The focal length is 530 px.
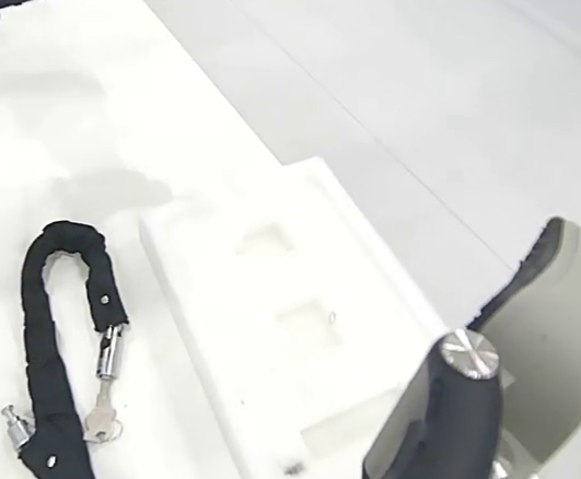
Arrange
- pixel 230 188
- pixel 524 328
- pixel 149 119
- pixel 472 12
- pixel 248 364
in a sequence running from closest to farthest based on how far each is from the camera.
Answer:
pixel 524 328, pixel 248 364, pixel 230 188, pixel 149 119, pixel 472 12

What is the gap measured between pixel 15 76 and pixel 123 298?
0.361 metres

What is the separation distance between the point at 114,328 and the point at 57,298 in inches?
2.63

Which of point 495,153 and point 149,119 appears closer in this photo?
point 149,119

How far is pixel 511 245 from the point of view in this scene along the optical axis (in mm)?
1397

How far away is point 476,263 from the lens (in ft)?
4.439

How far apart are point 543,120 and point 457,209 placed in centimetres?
49.8

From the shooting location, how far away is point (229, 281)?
1.540 feet

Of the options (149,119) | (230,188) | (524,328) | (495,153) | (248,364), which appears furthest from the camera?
(495,153)

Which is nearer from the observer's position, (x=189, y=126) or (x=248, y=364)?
(x=248, y=364)

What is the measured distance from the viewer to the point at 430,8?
1991 millimetres

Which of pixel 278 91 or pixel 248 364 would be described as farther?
pixel 278 91

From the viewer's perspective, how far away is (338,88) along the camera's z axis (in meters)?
1.678

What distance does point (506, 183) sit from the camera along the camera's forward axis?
1516mm

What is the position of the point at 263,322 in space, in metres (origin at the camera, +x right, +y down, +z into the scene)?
(-0.026, 0.073, 0.454)

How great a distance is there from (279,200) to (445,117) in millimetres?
1258

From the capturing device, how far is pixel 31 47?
0.656m

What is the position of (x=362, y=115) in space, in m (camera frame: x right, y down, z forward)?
(0.208, -0.366, 1.612)

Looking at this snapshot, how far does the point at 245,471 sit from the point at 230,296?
5.49 inches

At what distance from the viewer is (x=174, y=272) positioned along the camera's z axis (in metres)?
0.455

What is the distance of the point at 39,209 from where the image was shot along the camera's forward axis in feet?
1.687

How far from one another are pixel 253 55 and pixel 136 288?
1.410m

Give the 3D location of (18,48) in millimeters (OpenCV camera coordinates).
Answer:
(-373, -258, 653)
